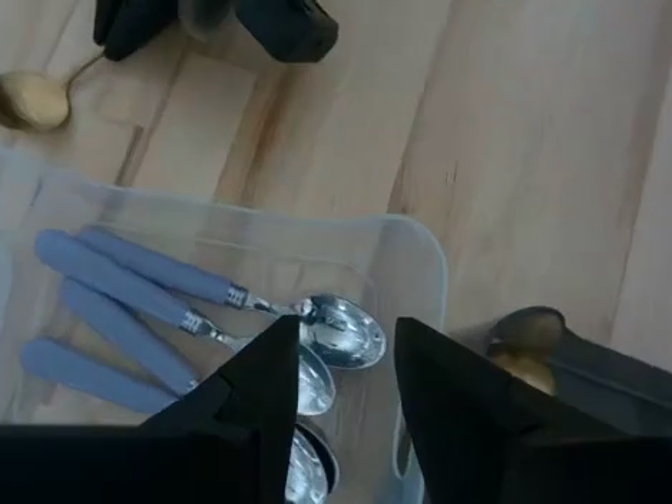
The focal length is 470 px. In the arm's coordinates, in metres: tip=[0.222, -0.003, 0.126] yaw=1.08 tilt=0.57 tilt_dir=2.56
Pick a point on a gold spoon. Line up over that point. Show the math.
Gold spoon: at (25, 98)
Going straight down, the gripper lands at: (320, 355)
Error right in the image ≈ -0.164 m
Error up in the image ≈ 0.140 m
Image right, in the arm's axes = (cos(yaw), sin(yaw)) = (cos(1.08), sin(1.08)) = (0.471, 0.882)
Image up, in the arm's axes = (-sin(yaw), cos(yaw)) = (-0.882, 0.471)
Move = error right * image right + error up * image up = -0.164 * (0.471, 0.882) + 0.140 * (-0.882, 0.471) = (-0.201, -0.079) m
Goal = tip + move = (0.222, -0.003) + (-0.201, -0.079) = (0.021, -0.082) m
Length of the move = sqrt((-0.201)^2 + (-0.079)^2) = 0.216 m
Lined up to begin with (within 0.02 m)? 0.216 >= 0.02, so no
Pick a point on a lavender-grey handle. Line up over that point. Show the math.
Lavender-grey handle: at (62, 252)
Going straight down, the gripper lands at: (320, 355)
Error right in the image ≈ -0.133 m
Error up in the image ≈ 0.051 m
Image right, in the arm's axes = (cos(yaw), sin(yaw)) = (cos(1.08), sin(1.08)) = (0.471, 0.882)
Image up, in the arm's axes = (-sin(yaw), cos(yaw)) = (-0.882, 0.471)
Move = error right * image right + error up * image up = -0.133 * (0.471, 0.882) + 0.051 * (-0.882, 0.471) = (-0.108, -0.093) m
Goal = tip + move = (0.222, -0.003) + (-0.108, -0.093) = (0.114, -0.096) m
Length of the move = sqrt((-0.108)^2 + (-0.093)^2) = 0.143 m
Lined up to begin with (within 0.02 m)? 0.143 >= 0.02, so no
